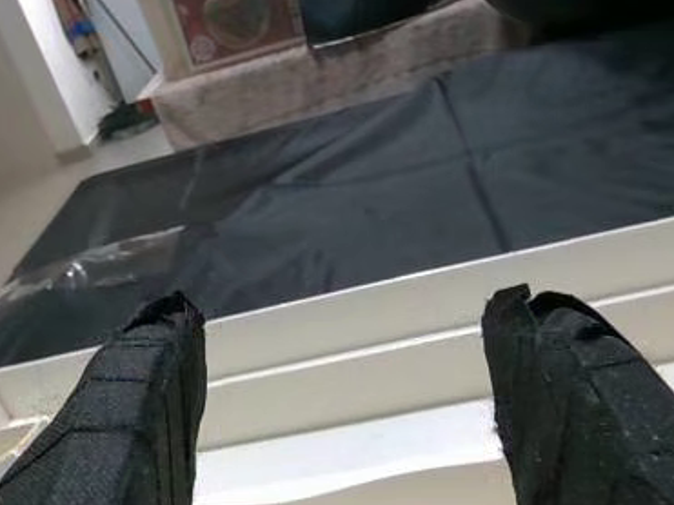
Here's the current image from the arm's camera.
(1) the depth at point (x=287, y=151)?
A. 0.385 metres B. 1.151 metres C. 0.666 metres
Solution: C.
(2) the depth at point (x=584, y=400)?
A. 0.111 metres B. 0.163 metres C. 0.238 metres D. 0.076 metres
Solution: D.
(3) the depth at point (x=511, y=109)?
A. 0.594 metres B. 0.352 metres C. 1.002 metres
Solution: A.
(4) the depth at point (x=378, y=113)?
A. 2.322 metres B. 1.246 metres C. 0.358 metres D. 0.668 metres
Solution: D.
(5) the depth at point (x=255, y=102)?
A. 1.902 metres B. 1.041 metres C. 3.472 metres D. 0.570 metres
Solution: B.
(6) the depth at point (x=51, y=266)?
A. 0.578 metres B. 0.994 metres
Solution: A.
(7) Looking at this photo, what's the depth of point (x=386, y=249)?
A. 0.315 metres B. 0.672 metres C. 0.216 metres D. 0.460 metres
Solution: D.
